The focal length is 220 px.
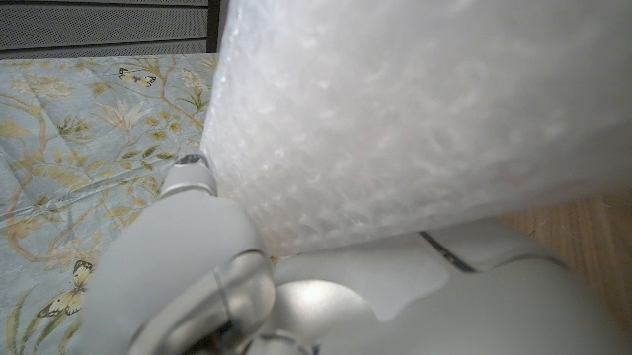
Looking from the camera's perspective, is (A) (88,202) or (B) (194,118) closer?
(A) (88,202)

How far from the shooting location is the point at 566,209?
263 mm

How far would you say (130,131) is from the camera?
547 mm

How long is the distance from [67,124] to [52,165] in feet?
0.33

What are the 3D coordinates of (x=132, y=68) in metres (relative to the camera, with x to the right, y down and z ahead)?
(-0.513, -0.304, 0.634)

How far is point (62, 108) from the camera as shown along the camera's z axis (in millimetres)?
494

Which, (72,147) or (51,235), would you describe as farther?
(72,147)

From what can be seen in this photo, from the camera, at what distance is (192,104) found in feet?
2.22

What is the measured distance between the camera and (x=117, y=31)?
116.8 centimetres

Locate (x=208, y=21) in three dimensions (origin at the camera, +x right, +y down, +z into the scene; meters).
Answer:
(-0.670, -0.979, 1.443)

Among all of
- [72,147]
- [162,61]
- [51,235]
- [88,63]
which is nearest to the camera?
[51,235]

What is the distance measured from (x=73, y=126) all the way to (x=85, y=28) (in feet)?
3.33

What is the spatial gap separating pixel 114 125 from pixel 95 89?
0.363 feet

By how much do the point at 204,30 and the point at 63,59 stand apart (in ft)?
3.73

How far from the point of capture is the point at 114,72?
599 millimetres

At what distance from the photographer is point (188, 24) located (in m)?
1.38

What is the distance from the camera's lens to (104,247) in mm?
414
